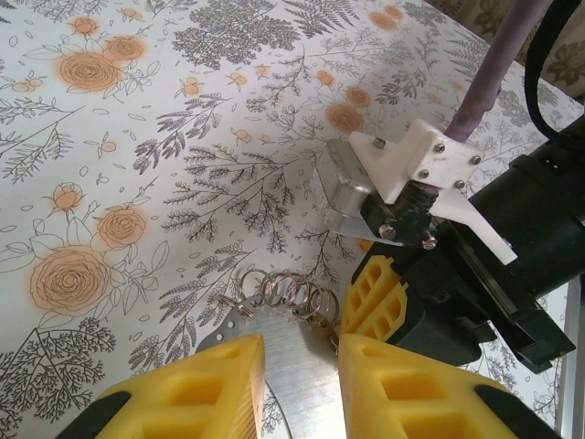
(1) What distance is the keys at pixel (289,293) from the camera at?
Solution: 9.2 inches
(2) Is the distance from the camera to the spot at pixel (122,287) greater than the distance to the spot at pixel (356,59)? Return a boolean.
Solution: false
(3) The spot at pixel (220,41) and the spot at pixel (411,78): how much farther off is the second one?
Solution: 2.8 inches
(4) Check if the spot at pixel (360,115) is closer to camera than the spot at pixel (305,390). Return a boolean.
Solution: false
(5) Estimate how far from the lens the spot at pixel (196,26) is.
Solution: 13.6 inches
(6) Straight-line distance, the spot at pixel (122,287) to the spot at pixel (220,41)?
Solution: 10.1 inches
